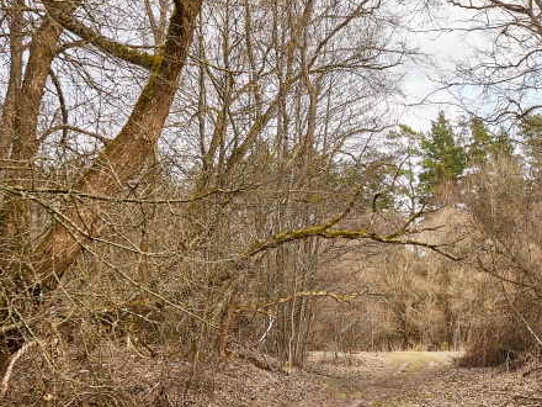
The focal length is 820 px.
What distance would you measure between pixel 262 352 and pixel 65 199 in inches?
758

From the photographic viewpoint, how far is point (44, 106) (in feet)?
27.8

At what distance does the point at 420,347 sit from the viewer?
3691cm

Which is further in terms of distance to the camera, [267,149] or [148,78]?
[267,149]

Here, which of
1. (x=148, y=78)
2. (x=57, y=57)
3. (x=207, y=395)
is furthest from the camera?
(x=207, y=395)

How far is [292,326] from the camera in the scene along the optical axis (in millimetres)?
23591

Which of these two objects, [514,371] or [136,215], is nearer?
[136,215]

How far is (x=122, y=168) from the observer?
8343mm

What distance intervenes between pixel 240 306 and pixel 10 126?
12.3 m

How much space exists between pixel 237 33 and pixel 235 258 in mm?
9165

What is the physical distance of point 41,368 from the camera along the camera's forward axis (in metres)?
7.34

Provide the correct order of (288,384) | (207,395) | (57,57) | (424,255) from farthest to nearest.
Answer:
1. (424,255)
2. (288,384)
3. (207,395)
4. (57,57)

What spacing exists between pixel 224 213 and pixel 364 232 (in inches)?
202

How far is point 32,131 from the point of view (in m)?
7.04

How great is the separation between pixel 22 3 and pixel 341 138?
613 inches

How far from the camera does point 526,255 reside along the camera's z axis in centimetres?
2355

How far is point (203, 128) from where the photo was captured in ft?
55.2

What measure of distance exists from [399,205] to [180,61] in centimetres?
2376

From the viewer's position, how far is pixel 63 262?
25.7 ft

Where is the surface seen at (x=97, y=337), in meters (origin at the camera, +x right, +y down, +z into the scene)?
(-1.60, 1.25, 7.73)

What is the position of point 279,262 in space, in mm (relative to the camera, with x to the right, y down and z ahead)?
(232, 1588, 22146)

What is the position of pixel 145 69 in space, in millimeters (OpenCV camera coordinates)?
(-1488, -1597, 10126)

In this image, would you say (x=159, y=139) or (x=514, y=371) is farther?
(x=514, y=371)
